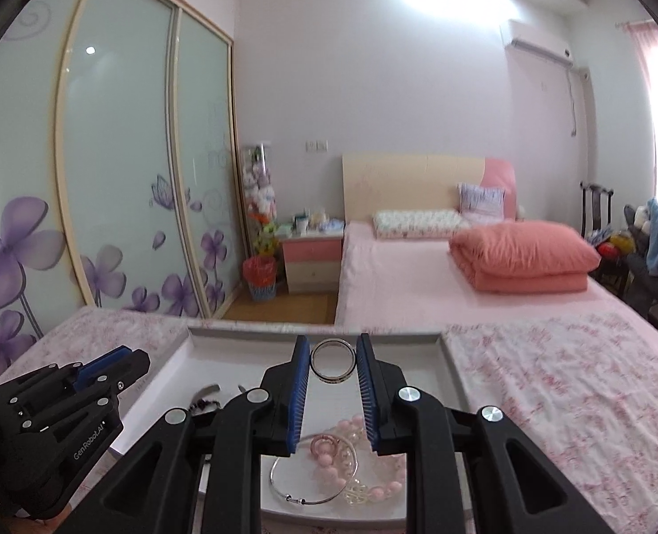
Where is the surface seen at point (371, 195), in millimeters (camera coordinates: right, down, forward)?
(326, -547, 2037)

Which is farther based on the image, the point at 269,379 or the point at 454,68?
the point at 454,68

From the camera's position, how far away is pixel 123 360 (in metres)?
0.134

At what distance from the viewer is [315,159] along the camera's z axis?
2058mm

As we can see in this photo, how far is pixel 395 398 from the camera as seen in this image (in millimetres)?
73

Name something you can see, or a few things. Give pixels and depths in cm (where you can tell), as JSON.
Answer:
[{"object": "flowered cloth", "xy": [556, 408]}, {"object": "tray", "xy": [449, 355], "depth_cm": 24.9}, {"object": "silver ring", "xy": [330, 378]}, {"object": "thin silver bangle", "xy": [290, 496]}, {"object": "pink bead bracelet", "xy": [334, 468]}]

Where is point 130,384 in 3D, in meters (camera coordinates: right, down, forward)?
(-0.126, 0.073, 0.127)

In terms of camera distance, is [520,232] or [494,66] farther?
[494,66]

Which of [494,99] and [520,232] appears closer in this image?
[520,232]

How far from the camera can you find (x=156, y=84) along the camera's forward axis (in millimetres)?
1017

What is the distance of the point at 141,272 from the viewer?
1.101 metres

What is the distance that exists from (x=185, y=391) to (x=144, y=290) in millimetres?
1127

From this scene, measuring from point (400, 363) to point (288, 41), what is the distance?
2.469m

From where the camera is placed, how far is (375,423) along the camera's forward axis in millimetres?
68

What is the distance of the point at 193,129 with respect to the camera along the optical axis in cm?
144.4

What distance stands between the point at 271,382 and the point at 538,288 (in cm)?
123.6

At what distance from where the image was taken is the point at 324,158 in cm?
204.6

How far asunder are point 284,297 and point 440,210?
138.1 cm
